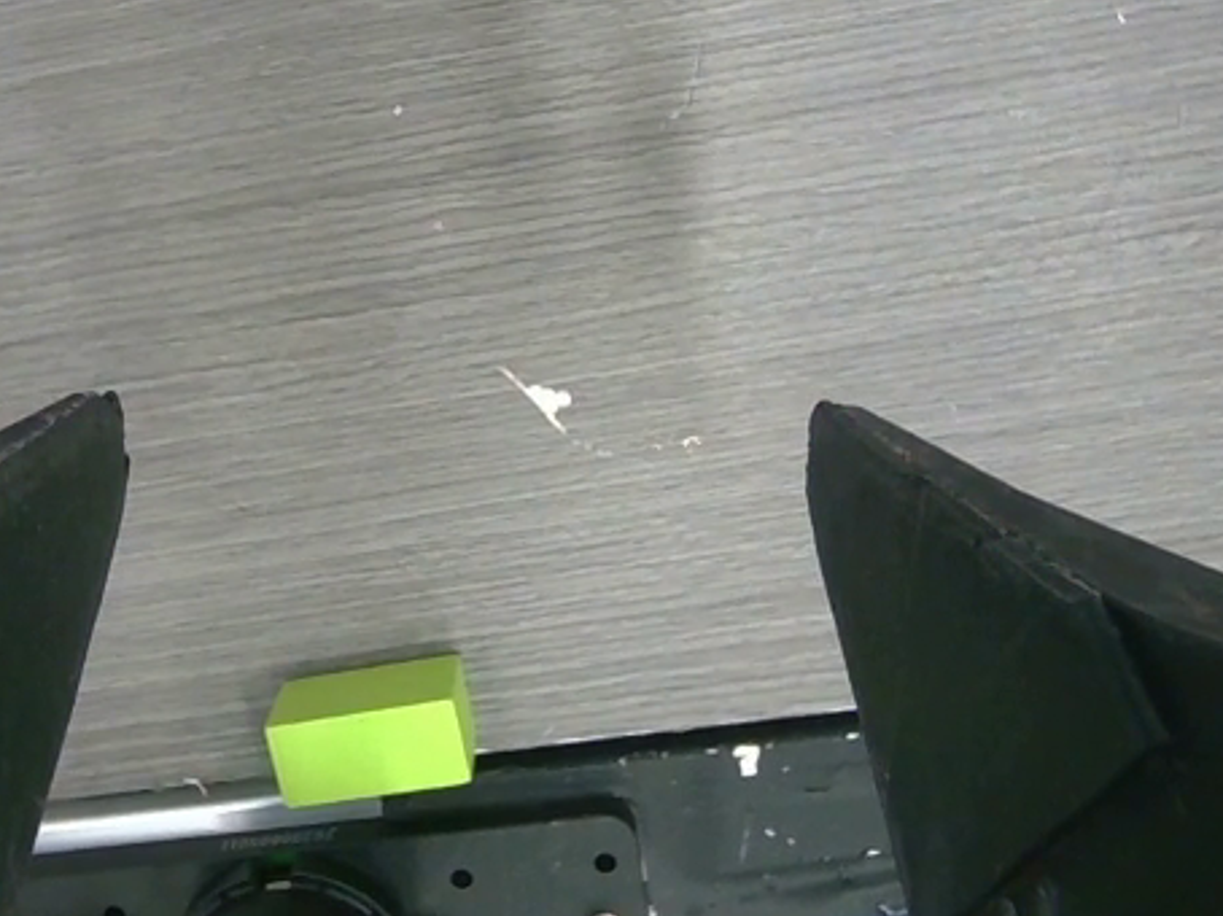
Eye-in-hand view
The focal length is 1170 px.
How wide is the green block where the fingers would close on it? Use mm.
Somewhere near 33 mm.
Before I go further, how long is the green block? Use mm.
I'd put the green block at 54 mm.
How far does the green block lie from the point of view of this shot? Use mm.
I'd estimate 297 mm.
